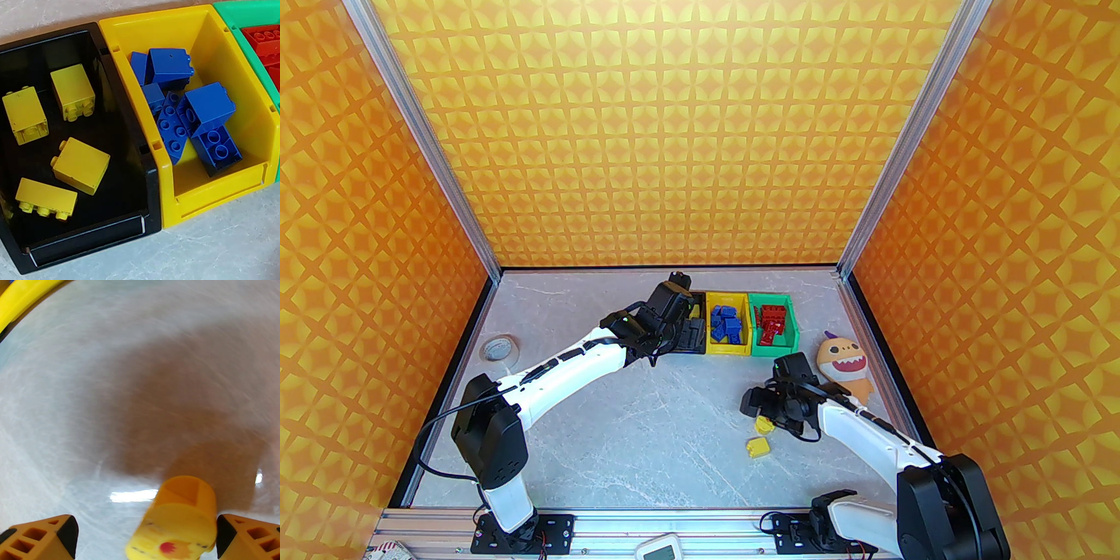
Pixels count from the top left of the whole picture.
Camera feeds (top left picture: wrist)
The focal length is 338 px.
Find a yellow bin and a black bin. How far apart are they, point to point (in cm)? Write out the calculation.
Yellow bin: pixel (217, 194), depth ~ 26.6 cm
Black bin: pixel (83, 248), depth ~ 25.1 cm
Gap in the image plane ~ 11.8 cm
Depth gap = 26.6 - 25.1 = 1.5 cm
Straight-line distance = sqrt(gap in the image plane**2 + depth gap**2) = sqrt(11.8**2 + 1.5**2) = 11.9 cm
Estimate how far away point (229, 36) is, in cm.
28.4
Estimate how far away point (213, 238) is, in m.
0.290
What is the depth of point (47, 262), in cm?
24.6
